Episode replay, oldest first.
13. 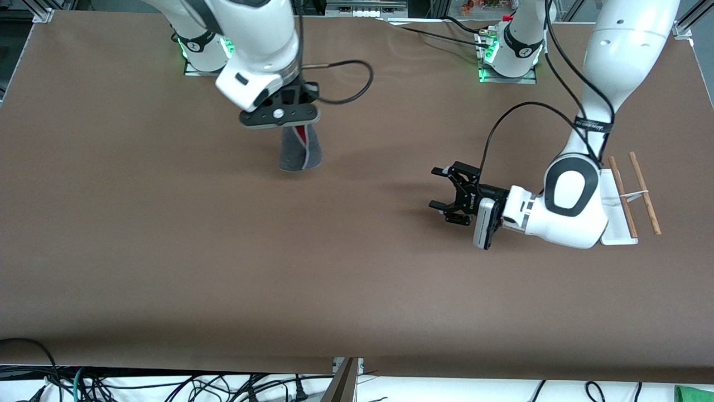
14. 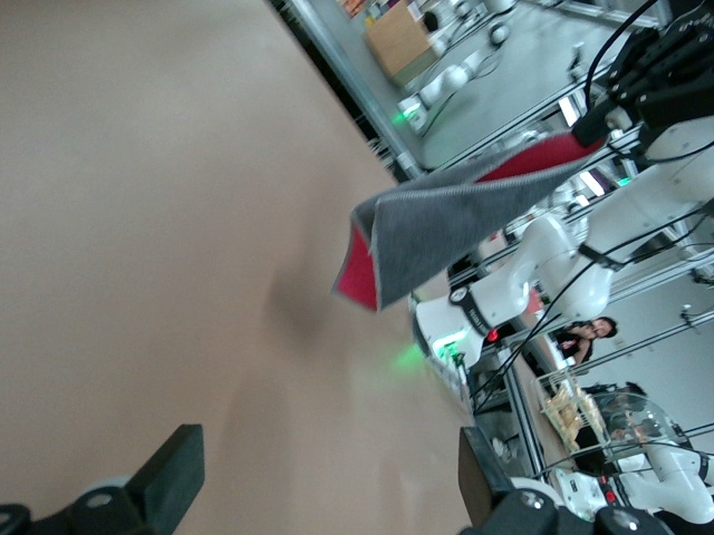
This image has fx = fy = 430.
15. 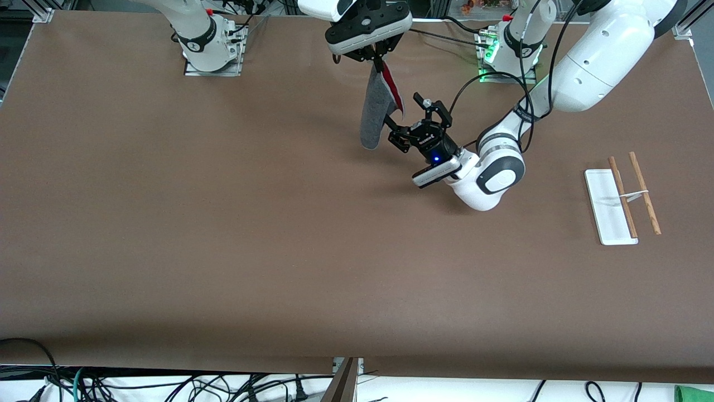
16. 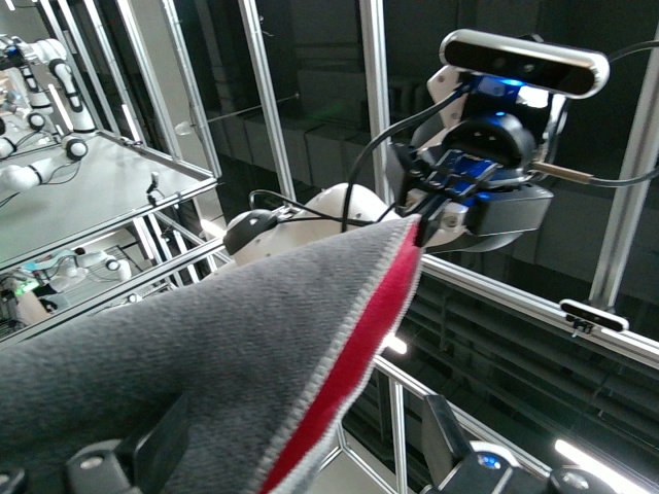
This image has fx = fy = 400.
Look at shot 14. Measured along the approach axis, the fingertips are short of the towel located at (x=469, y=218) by 30.5 cm.
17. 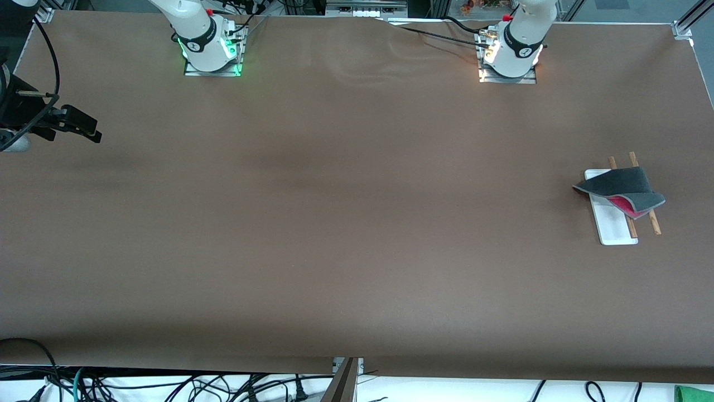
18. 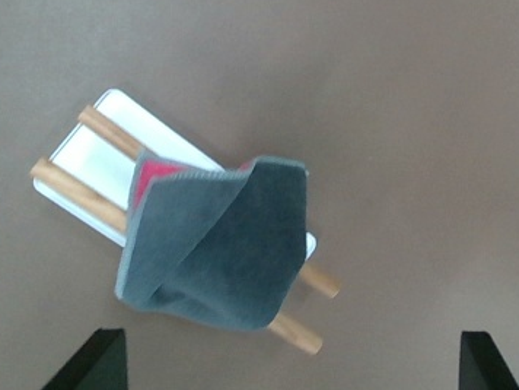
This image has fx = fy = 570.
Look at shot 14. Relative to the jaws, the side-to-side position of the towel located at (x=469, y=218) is 12.5 cm to the right.
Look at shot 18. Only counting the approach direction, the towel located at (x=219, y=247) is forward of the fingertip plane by 22.8 cm.
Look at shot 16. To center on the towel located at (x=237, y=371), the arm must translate left.
